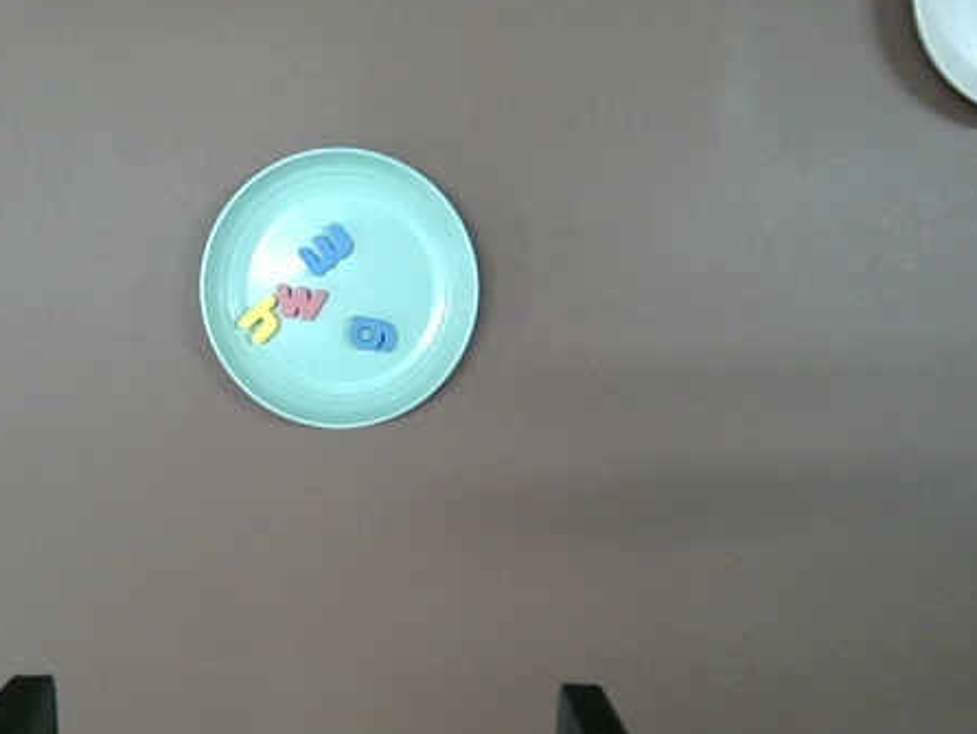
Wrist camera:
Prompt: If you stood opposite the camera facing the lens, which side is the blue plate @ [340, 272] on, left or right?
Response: right

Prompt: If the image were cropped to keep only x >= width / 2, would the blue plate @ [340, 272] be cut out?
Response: yes

